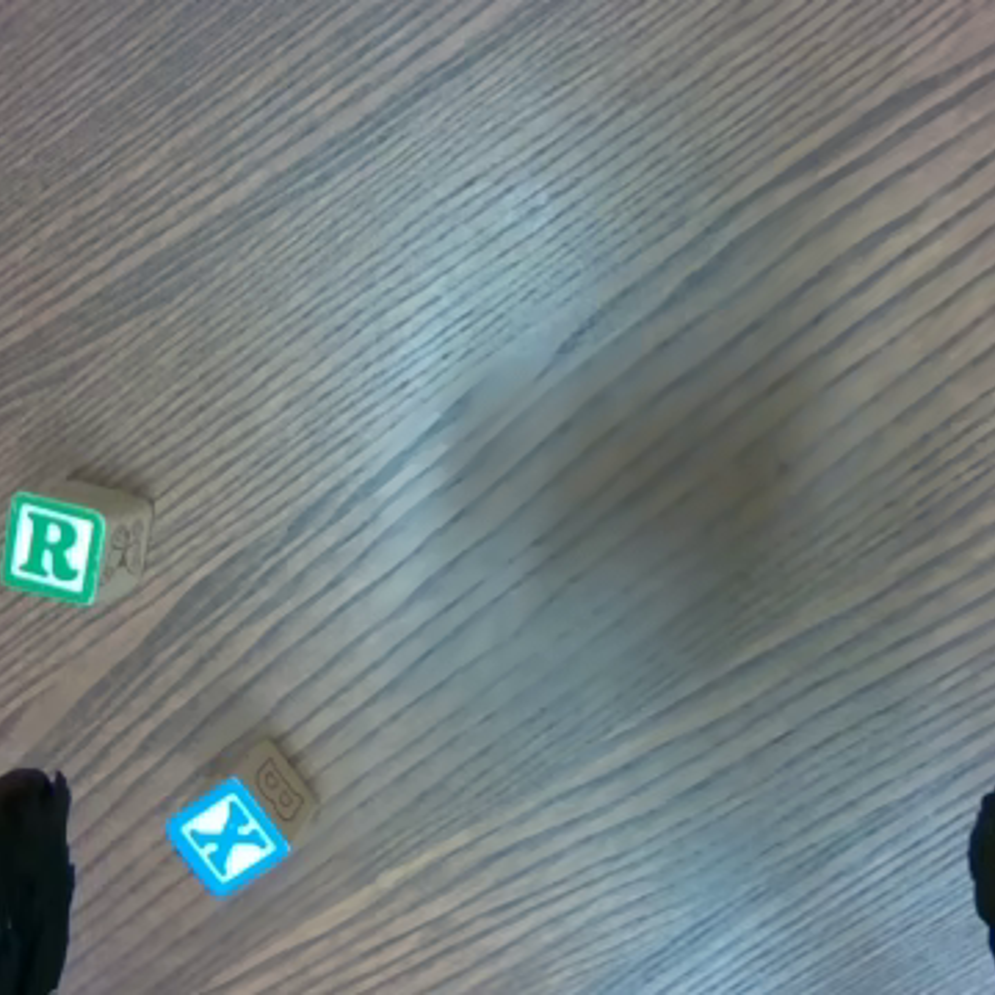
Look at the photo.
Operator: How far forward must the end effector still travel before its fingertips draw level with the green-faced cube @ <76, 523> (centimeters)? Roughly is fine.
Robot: 17
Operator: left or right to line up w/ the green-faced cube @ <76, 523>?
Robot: left
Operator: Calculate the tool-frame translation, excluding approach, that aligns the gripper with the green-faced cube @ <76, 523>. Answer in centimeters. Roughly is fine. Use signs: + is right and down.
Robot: (-14, 5)
